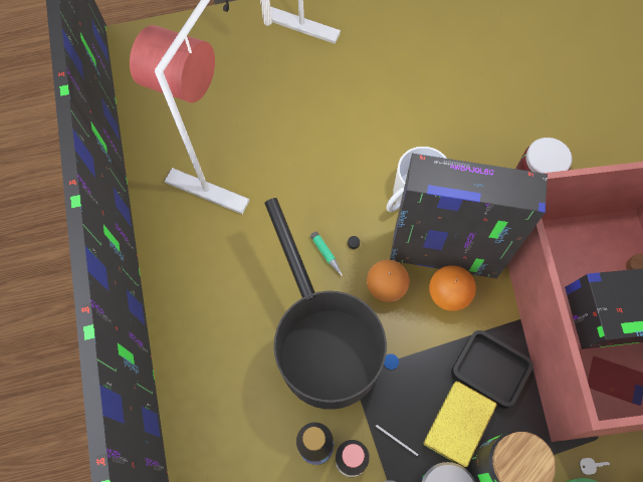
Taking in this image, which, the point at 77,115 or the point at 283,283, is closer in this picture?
the point at 77,115

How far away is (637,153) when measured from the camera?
1181 millimetres

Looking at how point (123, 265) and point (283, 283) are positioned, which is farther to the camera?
point (283, 283)

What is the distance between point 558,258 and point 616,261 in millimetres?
99

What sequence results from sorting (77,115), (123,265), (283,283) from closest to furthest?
(77,115), (123,265), (283,283)

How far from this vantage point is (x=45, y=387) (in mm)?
1861

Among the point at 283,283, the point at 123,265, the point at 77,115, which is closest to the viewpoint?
the point at 77,115

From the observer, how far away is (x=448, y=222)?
0.924 meters

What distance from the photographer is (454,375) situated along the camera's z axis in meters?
1.007

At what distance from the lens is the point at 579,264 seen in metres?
1.092

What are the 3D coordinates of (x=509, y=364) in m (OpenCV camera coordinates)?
(0.306, 0.200, 1.029)

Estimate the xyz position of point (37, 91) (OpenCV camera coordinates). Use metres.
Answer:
(-1.014, -0.533, 2.263)

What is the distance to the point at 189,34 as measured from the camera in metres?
1.304

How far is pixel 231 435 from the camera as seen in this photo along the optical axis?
3.275 feet

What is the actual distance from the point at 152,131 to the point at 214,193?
193 mm

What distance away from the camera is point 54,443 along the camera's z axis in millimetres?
1799

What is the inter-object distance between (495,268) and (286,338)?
36.5cm

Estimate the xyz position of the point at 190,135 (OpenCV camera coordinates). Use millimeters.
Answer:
(-251, -203, 1211)

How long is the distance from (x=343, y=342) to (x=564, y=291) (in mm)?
386

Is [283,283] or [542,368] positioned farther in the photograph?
[283,283]

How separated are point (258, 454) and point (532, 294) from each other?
1.623 ft

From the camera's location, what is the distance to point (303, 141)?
47.33 inches

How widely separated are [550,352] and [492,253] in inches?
6.76
